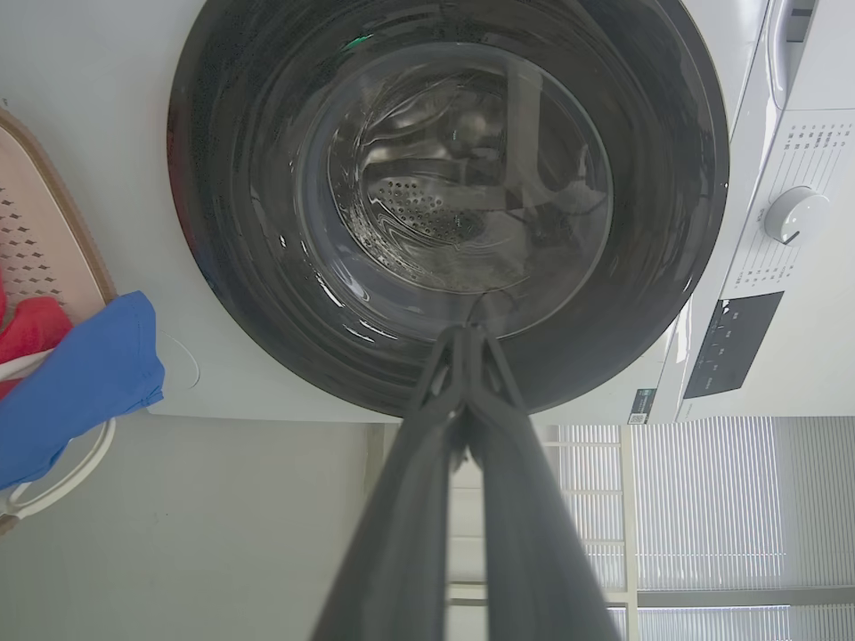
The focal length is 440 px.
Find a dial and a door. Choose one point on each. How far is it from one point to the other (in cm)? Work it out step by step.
Dial: pixel (795, 215), depth: about 41.3 cm
Door: pixel (675, 206), depth: about 38.3 cm
Gap across the image: about 13.3 cm
Depth gap = 41.3 - 38.3 = 3.0 cm
Total distance = sqrt(gap across the image^2 + depth gap^2) = sqrt(13.3^2 + 3.0^2) = 13.6 cm
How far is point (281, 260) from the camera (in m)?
0.428
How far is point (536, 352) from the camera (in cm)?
49.0
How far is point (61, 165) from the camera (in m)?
0.407
